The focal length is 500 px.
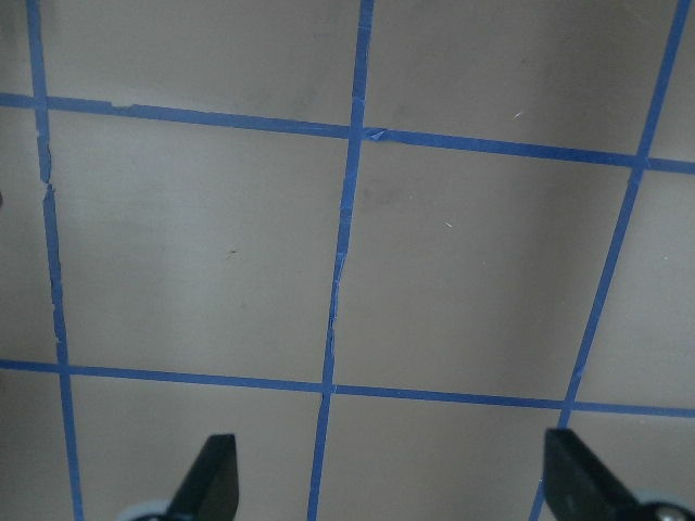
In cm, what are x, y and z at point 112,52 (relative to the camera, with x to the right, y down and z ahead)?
(-17.7, -15.7, 37.5)

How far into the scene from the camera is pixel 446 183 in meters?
0.42

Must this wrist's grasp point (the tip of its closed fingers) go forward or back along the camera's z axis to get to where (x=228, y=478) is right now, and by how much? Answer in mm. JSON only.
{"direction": "back", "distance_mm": 25}

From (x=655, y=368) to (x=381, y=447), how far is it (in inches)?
10.82

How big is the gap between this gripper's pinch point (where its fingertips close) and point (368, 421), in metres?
0.35

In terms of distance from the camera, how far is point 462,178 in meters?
0.41

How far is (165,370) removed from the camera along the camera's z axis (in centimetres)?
46.7

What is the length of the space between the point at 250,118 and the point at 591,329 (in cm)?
35.5

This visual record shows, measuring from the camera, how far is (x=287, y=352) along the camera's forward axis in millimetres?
464

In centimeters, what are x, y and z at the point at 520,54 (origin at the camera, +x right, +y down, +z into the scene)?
(13.1, -15.9, 38.4)

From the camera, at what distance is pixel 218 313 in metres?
0.45

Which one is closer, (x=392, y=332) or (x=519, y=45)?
(x=519, y=45)

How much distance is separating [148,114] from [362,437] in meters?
0.35

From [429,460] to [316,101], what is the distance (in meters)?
0.36

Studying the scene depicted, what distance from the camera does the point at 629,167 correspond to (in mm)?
416

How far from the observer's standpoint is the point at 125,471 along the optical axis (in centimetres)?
50.4

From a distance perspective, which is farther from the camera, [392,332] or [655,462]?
[655,462]

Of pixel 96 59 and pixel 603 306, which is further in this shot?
pixel 603 306

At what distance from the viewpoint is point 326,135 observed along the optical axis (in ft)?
1.31

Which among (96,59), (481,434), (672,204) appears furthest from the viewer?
(481,434)

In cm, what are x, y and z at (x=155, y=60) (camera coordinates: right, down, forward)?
(-14.5, -15.2, 37.8)

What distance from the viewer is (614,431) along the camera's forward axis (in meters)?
0.51

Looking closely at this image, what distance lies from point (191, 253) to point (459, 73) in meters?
0.26

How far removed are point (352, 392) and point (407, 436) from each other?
76 millimetres

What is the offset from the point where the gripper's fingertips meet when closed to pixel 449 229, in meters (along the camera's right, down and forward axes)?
(0.073, -0.086, 0.269)

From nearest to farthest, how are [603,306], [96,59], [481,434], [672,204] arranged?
[96,59], [672,204], [603,306], [481,434]

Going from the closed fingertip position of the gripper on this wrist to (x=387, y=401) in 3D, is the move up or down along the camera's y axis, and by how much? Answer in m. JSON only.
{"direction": "down", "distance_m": 0.075}
